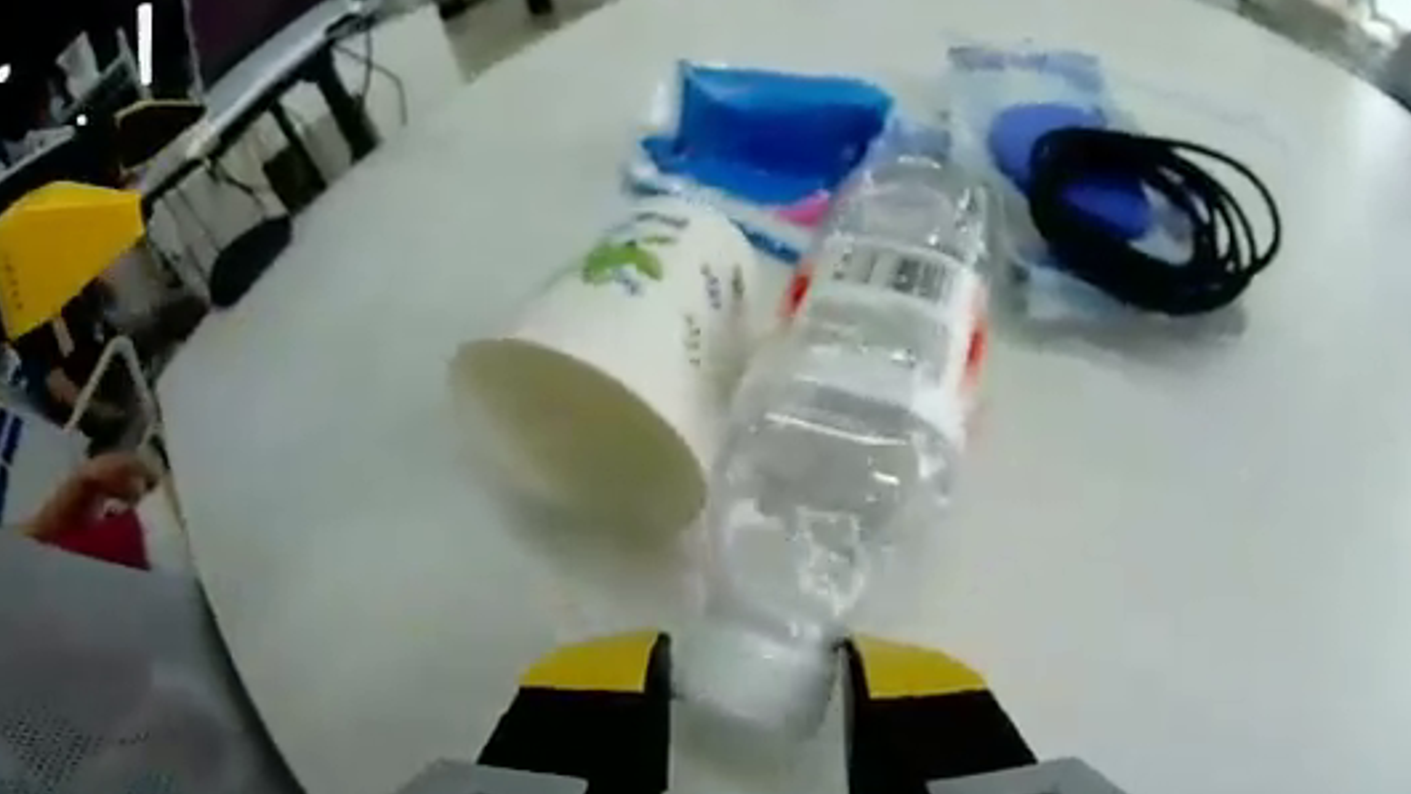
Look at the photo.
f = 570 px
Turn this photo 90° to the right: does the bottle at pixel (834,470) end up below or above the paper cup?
below

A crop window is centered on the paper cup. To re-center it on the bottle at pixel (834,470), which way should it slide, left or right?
right

